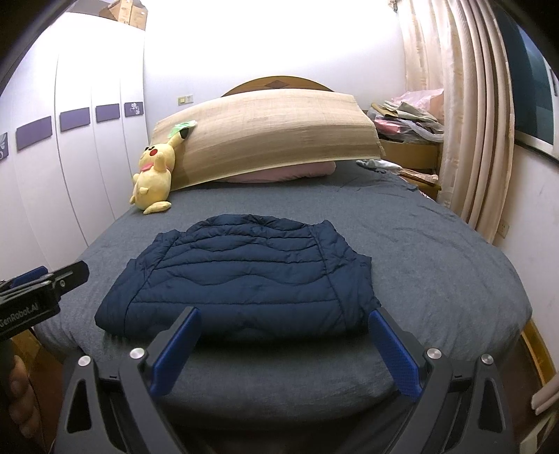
> Distance of the surface at (454, 190) from the lens? Answer in cm. Leave out the unit.
111
> Measure the straight-line distance from the surface at (259, 82) to the surface at (454, 190). Answer in cm. Leave out the unit.
193
> Next: the surface at (428, 275) or the surface at (328, 182), which is closer to the camera?
surface at (428, 275)
> Check: the surface at (330, 352) nearer than 20cm to camera?
No.
> Find the depth of the surface at (431, 172). Answer in cm. Leave out the unit.
142
